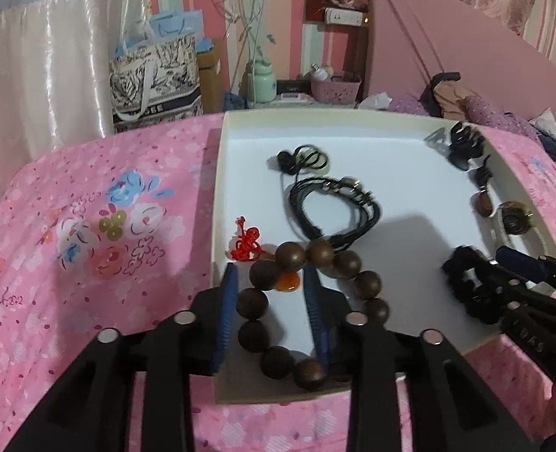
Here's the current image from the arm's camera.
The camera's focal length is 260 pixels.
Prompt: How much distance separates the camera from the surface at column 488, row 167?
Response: roughly 23.5 cm

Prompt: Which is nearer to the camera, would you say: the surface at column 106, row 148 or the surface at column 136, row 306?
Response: the surface at column 136, row 306

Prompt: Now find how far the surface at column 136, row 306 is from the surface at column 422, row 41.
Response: roughly 116.4 cm

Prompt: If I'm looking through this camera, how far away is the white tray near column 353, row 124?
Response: roughly 25.4 cm

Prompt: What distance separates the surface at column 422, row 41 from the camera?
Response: roughly 70.7 cm

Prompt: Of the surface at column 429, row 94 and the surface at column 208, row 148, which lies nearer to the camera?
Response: the surface at column 208, row 148

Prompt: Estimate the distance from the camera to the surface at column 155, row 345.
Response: roughly 6.3 cm

